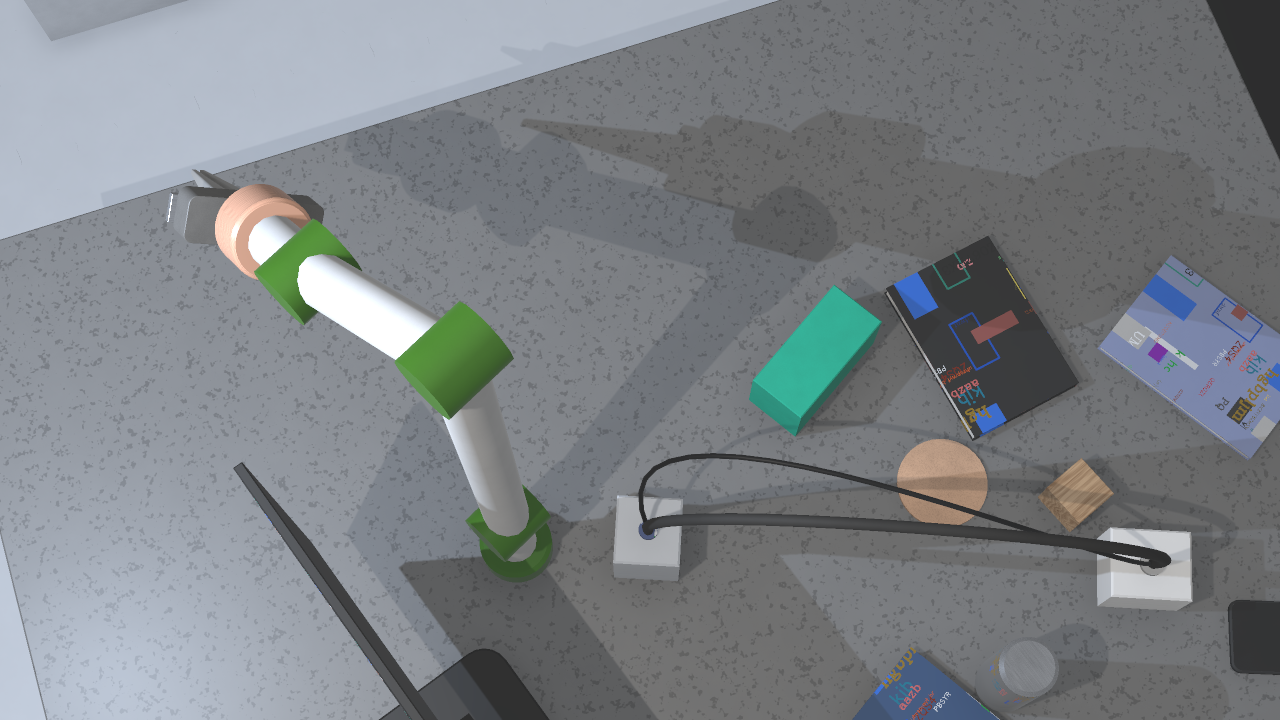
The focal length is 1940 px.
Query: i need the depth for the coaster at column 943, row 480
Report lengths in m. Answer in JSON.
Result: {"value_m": 1.88}
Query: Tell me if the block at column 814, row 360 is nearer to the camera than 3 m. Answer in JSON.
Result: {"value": true}
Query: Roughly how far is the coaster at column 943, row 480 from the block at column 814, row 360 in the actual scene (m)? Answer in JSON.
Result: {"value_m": 0.18}
